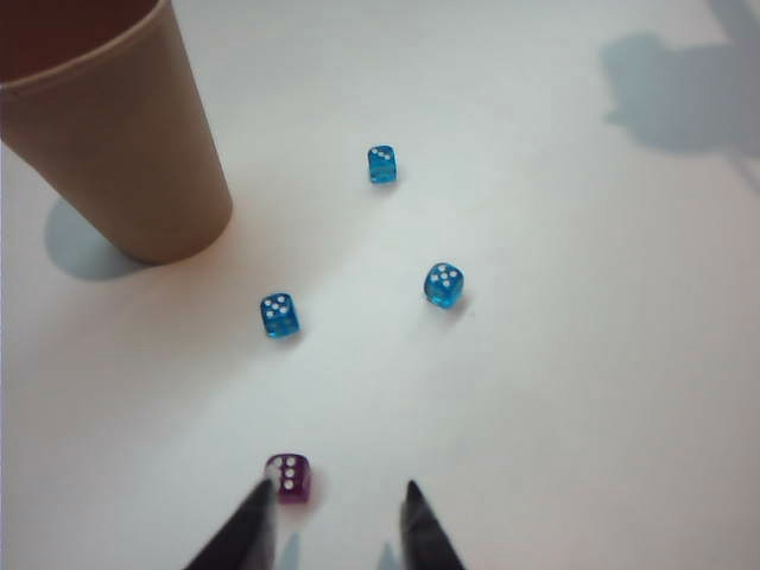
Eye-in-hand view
Operator: For the TCP to reach the cup, what translation is needed in the TCP frame?
Robot: 7.7 centimetres to the left / 4.7 centimetres up / 10.0 centimetres forward
Operator: fingertips—the tiny purple die distance?
Robot: about 7.2 centimetres
Operator: Would the hand remain short of the blue dice @ (444, 282) following a 5 centimetres forward move along its axis?
Robot: yes
